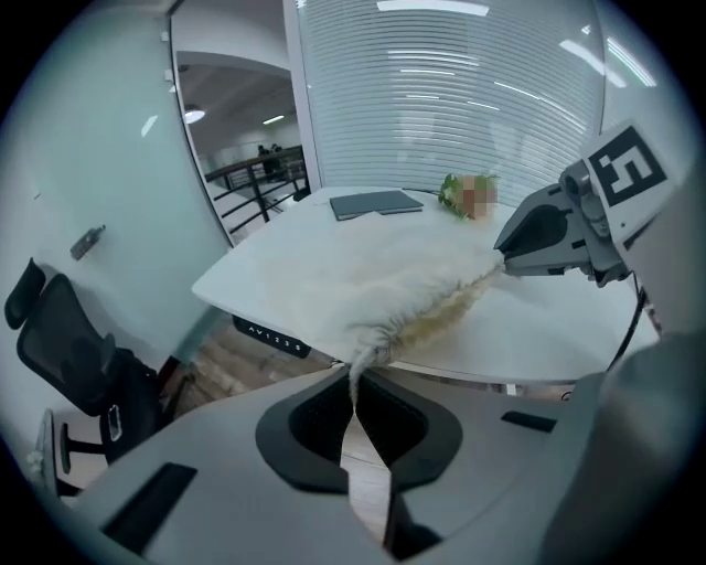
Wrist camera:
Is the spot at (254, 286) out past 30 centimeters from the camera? No
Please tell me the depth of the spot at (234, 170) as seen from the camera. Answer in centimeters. 124.6 centimeters
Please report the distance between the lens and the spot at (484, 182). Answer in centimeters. 28.9 centimeters
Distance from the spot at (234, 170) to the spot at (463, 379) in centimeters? 207.6 centimeters
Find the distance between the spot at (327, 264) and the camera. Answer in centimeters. 24.7 centimeters
